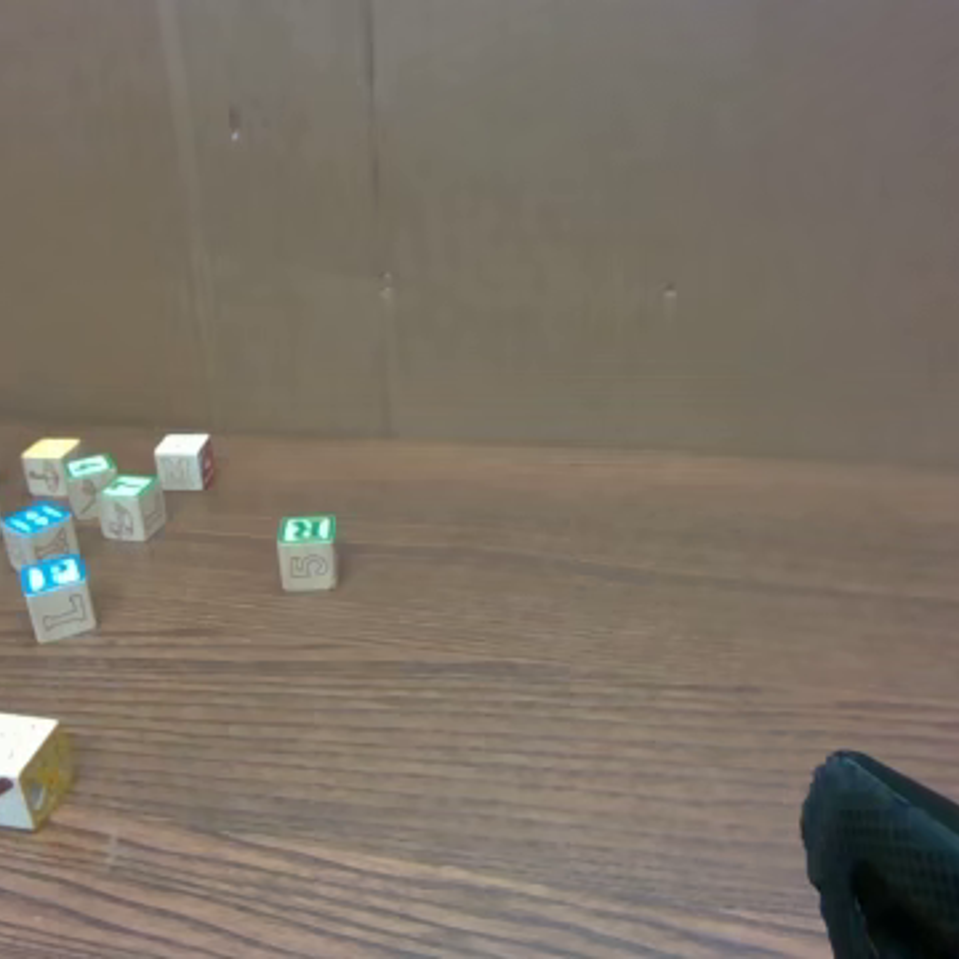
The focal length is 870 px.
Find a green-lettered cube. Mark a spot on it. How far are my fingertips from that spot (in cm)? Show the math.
Where the fingertips would meet: pixel (390, 793), depth ≈ 9.5 cm
Green-lettered cube: pixel (307, 531), depth ≈ 46.4 cm
Forward = object depth - fingertip depth = 46.4 - 9.5 = 36.9 cm
Right of the fingertips ≈ -4.5 cm
Down from the fingertips ≈ -0.5 cm
Straight-line distance = sqrt(forward^2 + right^2 + down^2) = sqrt(36.9^2 + (-4.5)^2 + (-0.5)^2) = 37.2 cm
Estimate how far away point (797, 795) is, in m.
0.33
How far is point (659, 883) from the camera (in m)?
0.29
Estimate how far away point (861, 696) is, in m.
0.37
